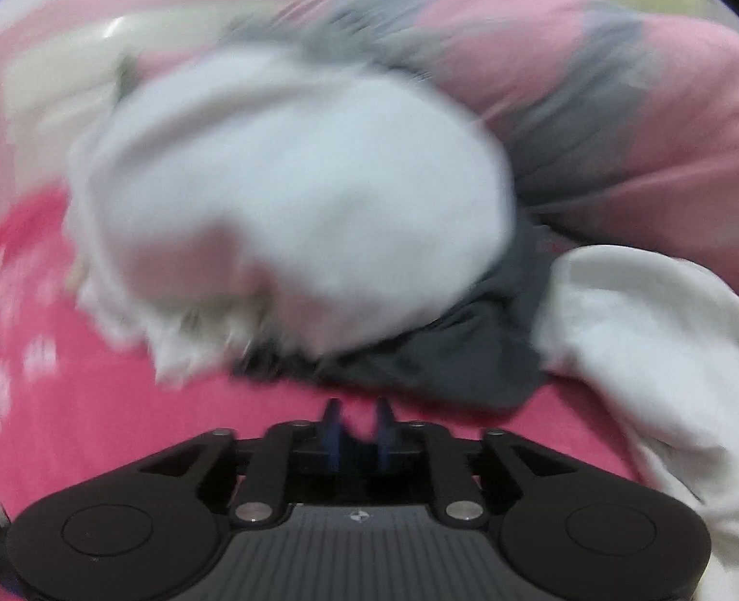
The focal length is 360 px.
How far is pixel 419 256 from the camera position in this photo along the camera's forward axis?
16.0 centimetres

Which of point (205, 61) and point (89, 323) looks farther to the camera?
point (89, 323)

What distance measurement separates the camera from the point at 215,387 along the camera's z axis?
0.186 metres

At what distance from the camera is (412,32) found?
264 millimetres

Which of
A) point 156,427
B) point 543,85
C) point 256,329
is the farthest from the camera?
point 543,85

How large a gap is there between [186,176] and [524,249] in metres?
0.180

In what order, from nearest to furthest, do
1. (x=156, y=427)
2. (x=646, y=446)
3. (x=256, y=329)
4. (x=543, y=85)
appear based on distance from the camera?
(x=646, y=446), (x=156, y=427), (x=256, y=329), (x=543, y=85)

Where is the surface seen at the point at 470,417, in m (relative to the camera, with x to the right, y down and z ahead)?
(0.050, 0.057, 0.168)

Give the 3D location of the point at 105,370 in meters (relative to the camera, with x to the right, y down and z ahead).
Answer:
(-0.171, 0.042, 0.185)

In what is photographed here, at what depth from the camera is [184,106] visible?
152mm

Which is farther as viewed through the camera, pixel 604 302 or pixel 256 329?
pixel 256 329

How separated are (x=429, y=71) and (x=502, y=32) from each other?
78 millimetres

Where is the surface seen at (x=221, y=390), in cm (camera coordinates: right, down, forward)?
(-8.2, 4.9, 18.4)

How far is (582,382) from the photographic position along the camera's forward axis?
0.178 m

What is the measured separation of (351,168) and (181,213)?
81 millimetres

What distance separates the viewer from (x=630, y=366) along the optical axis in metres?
0.138

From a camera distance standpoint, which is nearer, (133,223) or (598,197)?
(133,223)

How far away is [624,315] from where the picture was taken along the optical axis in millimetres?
154

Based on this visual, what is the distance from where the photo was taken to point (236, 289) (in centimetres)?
18.8

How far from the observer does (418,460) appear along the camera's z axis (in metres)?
0.084

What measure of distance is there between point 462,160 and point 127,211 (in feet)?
0.585

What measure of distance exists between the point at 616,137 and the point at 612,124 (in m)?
0.010

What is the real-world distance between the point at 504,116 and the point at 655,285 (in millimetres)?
189
